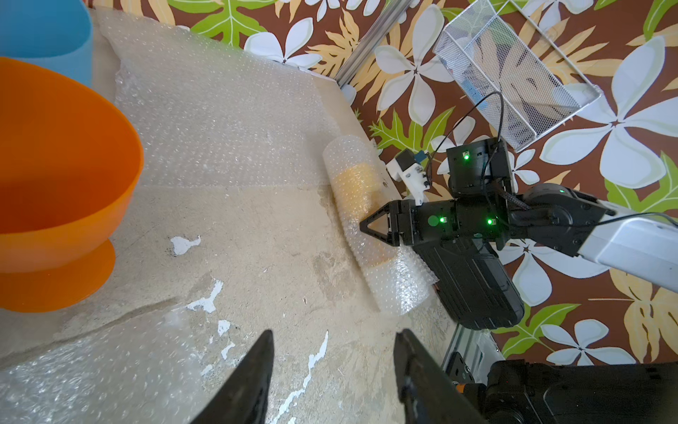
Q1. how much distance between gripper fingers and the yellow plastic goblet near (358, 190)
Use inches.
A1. 13.6 inches.

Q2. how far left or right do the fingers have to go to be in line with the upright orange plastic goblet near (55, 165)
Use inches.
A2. 6.9 inches to the left.

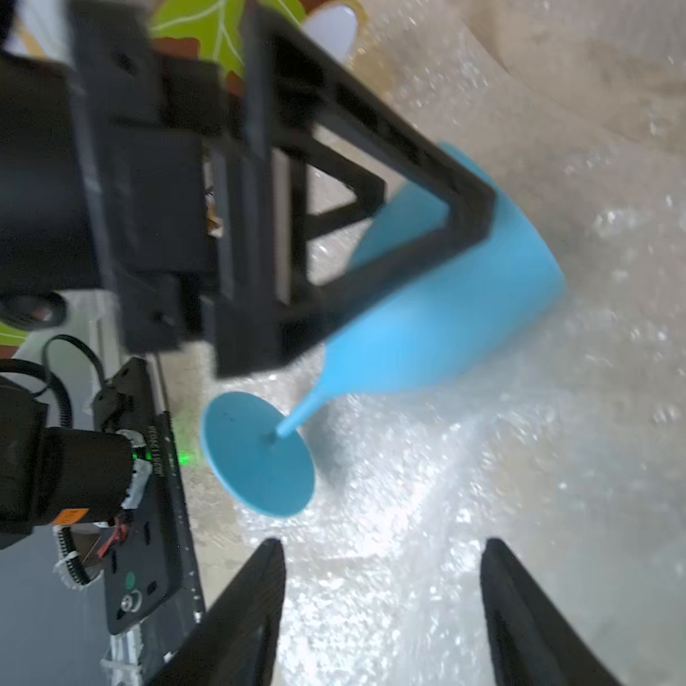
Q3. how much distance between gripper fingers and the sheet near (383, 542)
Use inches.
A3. 4.8 inches.

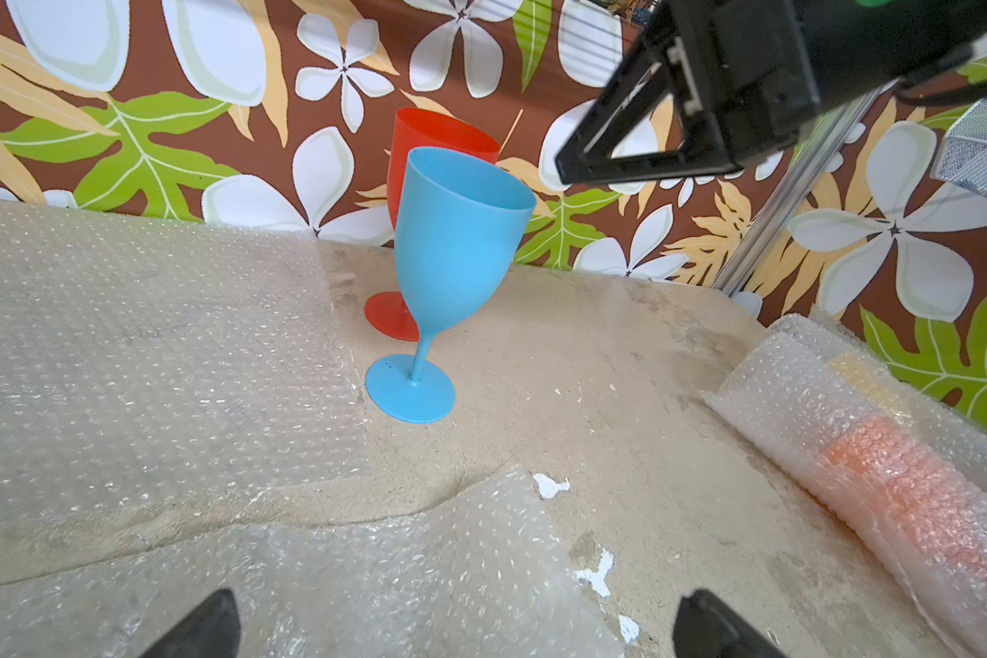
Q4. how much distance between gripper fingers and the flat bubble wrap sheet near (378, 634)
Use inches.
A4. 6.4 inches.

